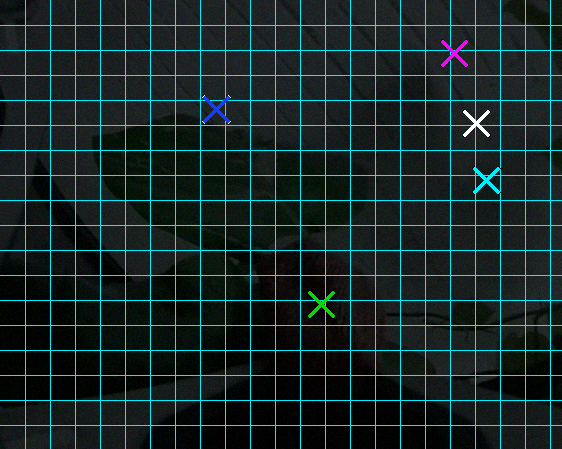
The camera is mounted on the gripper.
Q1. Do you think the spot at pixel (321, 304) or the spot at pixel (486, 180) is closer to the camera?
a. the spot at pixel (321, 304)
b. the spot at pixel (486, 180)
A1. a. the spot at pixel (321, 304)

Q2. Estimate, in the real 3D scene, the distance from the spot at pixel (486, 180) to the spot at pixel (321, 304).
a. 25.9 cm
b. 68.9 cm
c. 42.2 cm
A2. c. 42.2 cm

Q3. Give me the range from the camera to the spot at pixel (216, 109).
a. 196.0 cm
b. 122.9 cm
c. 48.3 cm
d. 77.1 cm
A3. c. 48.3 cm

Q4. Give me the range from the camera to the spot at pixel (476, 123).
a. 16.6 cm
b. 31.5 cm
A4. b. 31.5 cm

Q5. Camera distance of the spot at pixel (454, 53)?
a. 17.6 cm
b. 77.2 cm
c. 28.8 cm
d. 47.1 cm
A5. c. 28.8 cm

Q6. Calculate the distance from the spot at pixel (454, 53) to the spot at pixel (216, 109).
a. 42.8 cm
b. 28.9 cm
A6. a. 42.8 cm

